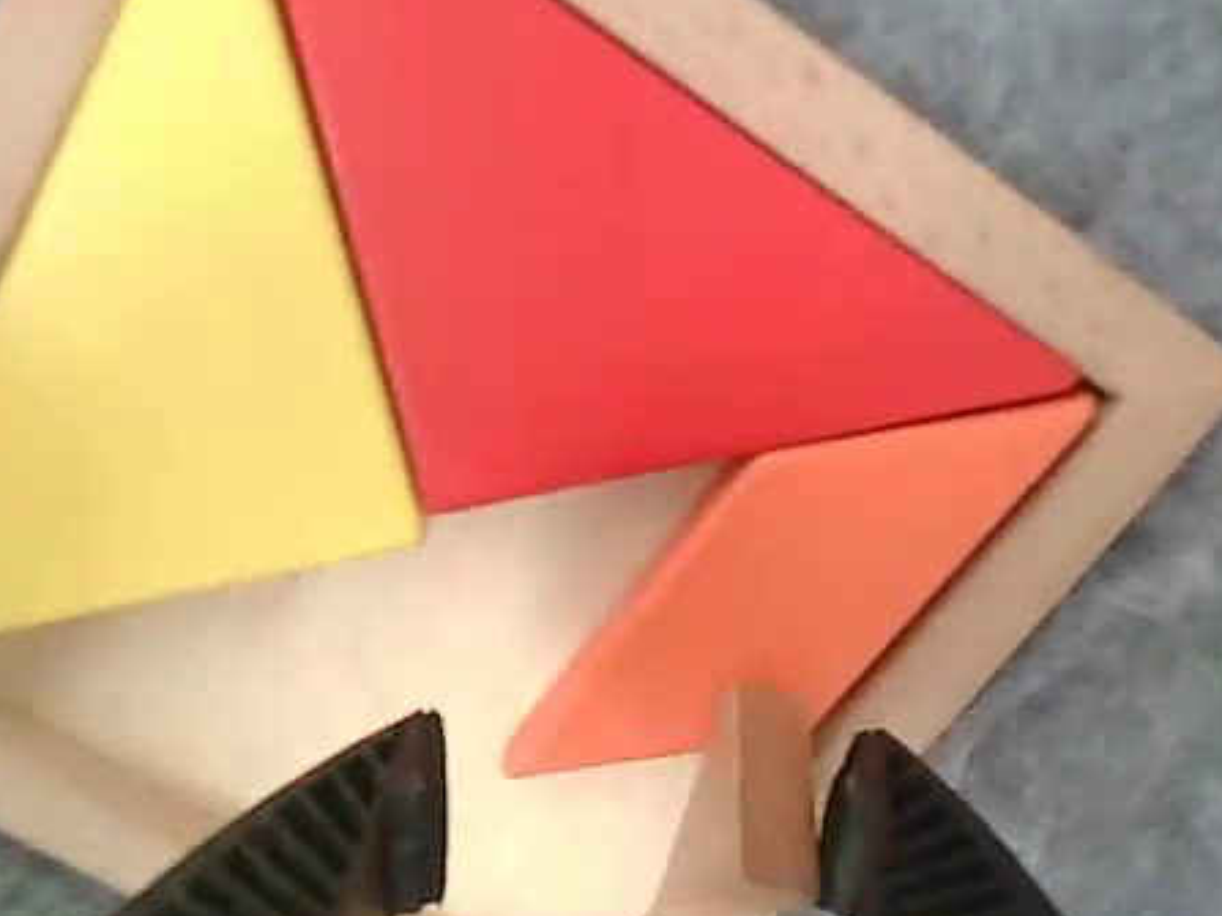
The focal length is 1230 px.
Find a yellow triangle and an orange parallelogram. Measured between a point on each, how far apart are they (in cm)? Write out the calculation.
Yellow triangle: pixel (159, 343), depth ≈ 12.5 cm
Orange parallelogram: pixel (816, 575), depth ≈ 13.3 cm
Offset across the image ≈ 7.2 cm
Depth offset = 13.3 − 12.5 = 0.8 cm
Total distance = √(offset across the image² + depth offset²) = √(7.2² + 0.8²) = 7.2 cm
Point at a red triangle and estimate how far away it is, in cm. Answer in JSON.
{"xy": [594, 209], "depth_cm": 11.9}
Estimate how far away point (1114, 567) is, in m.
0.139
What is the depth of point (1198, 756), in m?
0.148
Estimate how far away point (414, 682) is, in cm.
14.7
